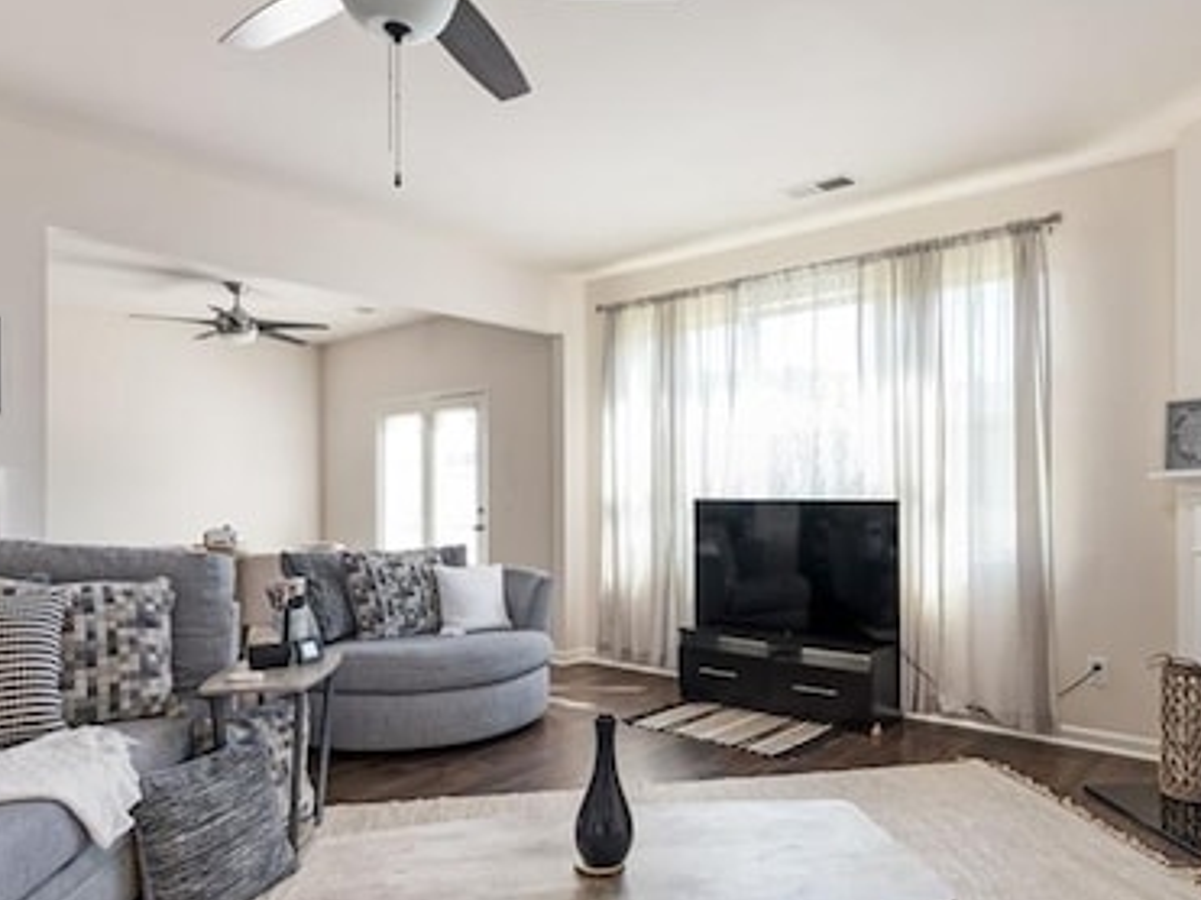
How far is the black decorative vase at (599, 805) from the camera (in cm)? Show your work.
Edges: (603, 713), (603, 877)
Real size ≈ 30.7 cm
Apparent size = 877 − 713 = 164 px
Focal length ≈ 850 px
Distance = focal length × real size ÷ apparent size = 850 × 30.7 ÷ 164 = 159.1 cm
